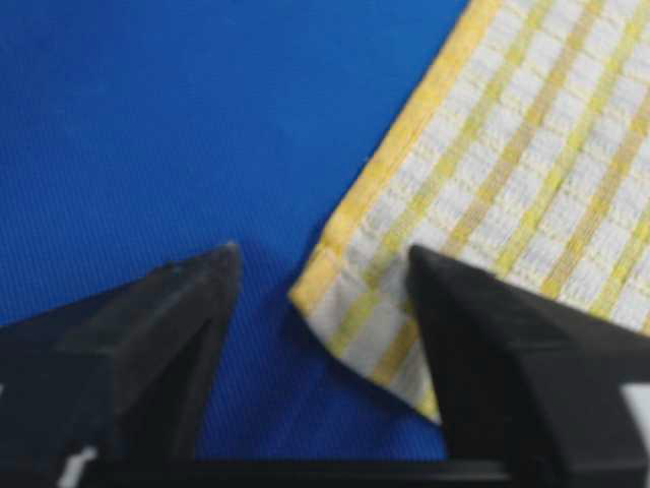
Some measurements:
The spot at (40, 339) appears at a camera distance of 9.6 centimeters.
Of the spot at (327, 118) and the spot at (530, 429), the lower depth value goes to the spot at (530, 429).
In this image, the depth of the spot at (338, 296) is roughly 16.6 centimeters.
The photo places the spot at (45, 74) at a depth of 18.1 centimeters.
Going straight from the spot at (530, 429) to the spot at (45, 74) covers 15.8 centimeters.
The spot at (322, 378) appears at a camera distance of 16.2 centimeters.
